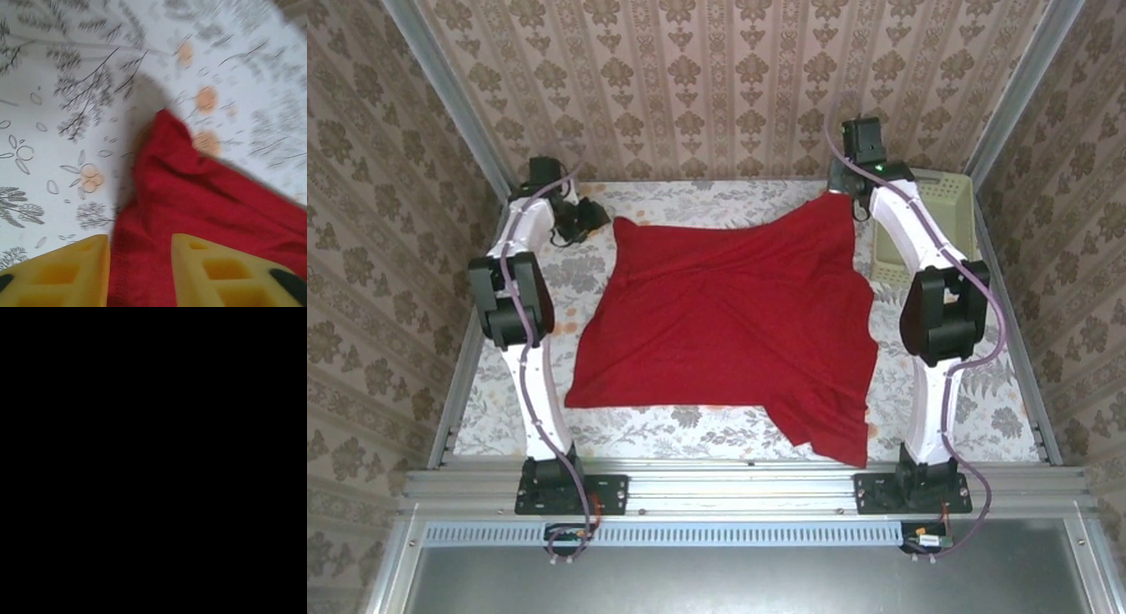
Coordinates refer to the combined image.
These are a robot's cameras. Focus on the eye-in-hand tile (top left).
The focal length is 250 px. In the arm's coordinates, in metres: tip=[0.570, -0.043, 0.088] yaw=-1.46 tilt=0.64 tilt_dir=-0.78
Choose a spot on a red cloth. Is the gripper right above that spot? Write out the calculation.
Red cloth: at (204, 204)
Spot straight below the gripper: (86, 205)
Gap right in the image ~ 0.083 m
Gap up in the image ~ -0.009 m
Image right, in the arm's axes = (cos(yaw), sin(yaw)) = (cos(-1.46), sin(-1.46)) = (0.111, -0.994)
Image up, in the arm's axes = (-sin(yaw), cos(yaw)) = (0.994, 0.111)
Move = gap right * image right + gap up * image up = 0.083 * (0.111, -0.994) + (-0.009) * (0.994, 0.111) = (0.000, -0.084) m
Target = tip + move = (0.570, -0.043) + (0.000, -0.084) = (0.570, -0.127) m
Length of the move = sqrt(0.000**2 + (-0.084)**2) = 0.084 m
Lined up (within 0.02 m)? 0.084 >= 0.02, so no
